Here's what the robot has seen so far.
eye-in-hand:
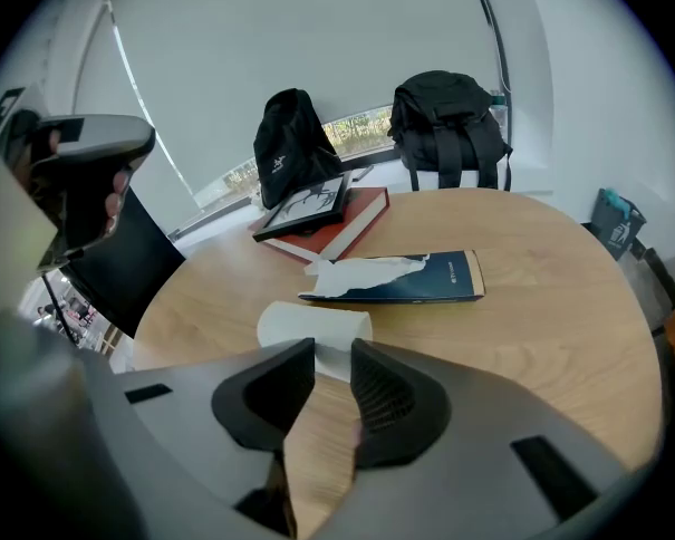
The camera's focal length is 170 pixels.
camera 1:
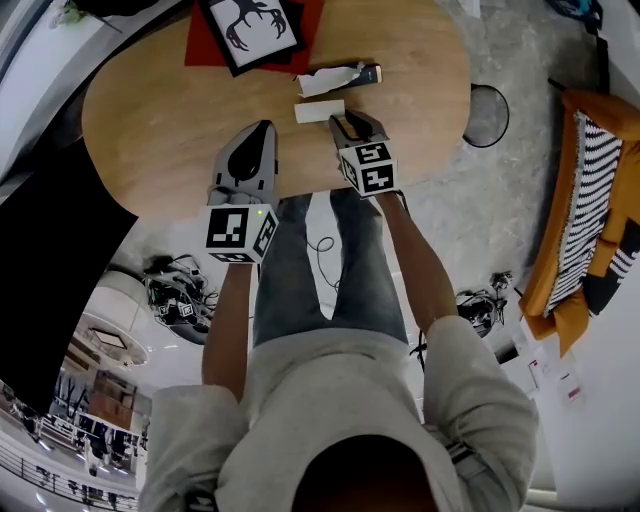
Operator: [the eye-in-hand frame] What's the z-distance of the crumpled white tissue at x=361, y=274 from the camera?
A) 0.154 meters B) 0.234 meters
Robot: A
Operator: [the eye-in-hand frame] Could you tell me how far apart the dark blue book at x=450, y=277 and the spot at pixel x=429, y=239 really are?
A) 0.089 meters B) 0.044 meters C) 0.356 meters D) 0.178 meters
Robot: A
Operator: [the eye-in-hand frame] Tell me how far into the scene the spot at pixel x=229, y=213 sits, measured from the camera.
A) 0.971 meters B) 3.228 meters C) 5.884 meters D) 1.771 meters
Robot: A
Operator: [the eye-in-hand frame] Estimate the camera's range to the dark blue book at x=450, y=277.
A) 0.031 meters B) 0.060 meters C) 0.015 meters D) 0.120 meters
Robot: D
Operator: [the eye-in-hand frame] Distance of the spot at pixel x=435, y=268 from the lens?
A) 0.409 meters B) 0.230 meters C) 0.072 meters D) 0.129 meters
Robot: D
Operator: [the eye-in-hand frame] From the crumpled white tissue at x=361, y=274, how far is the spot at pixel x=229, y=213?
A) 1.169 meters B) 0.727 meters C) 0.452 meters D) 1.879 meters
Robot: A
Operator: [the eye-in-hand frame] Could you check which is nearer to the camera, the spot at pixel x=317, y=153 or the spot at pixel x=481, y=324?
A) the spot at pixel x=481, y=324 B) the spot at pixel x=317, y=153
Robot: A
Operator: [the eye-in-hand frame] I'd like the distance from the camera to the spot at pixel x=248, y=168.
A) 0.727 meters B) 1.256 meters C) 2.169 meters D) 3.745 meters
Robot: A
